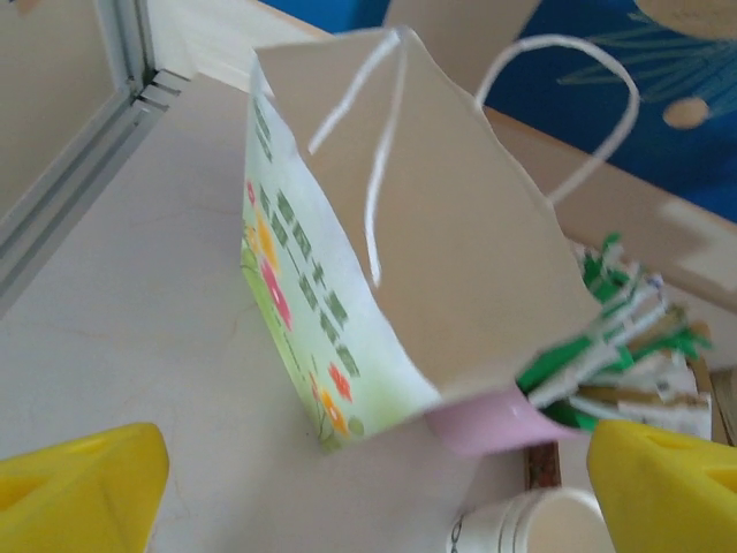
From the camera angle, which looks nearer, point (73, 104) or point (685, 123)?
point (685, 123)

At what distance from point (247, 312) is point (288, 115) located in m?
0.266

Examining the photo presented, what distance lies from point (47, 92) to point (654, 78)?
1.957 ft

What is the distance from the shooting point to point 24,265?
420mm

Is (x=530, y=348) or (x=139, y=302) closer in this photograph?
(x=530, y=348)

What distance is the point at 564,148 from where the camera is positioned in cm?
52.1

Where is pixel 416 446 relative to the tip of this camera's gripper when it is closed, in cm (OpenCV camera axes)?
(4.4, 13.2, 34.9)

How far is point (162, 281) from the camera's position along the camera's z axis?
1.443ft

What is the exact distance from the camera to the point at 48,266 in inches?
16.36

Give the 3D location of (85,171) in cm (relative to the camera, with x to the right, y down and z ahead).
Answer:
(-31.0, -11.5, 49.0)

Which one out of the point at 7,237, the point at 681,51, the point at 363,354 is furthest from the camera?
the point at 7,237

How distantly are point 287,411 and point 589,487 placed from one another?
308 millimetres

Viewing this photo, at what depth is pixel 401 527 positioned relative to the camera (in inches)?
16.02

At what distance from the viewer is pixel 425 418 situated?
1.499 feet

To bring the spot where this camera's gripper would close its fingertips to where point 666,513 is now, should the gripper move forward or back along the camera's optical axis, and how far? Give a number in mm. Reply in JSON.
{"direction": "back", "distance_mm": 23}

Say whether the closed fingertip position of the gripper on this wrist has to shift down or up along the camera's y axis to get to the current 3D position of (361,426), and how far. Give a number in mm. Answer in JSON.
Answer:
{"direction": "down", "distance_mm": 63}

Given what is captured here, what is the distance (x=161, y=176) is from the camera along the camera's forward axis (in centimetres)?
48.8

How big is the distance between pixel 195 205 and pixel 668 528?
489mm

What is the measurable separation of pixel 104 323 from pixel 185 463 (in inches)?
5.79

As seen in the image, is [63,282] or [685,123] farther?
[685,123]

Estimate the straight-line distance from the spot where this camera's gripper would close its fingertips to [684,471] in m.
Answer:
0.053

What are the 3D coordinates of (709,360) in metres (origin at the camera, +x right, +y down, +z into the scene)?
(0.463, 0.114, 0.609)

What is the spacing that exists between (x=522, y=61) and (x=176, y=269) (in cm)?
40.2

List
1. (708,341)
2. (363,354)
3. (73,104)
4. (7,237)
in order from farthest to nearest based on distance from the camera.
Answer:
(73,104)
(7,237)
(708,341)
(363,354)

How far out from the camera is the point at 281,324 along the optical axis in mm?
385

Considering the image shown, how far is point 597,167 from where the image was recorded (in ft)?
1.742

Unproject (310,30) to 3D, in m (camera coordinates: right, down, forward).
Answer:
(-0.063, -0.262, 0.481)
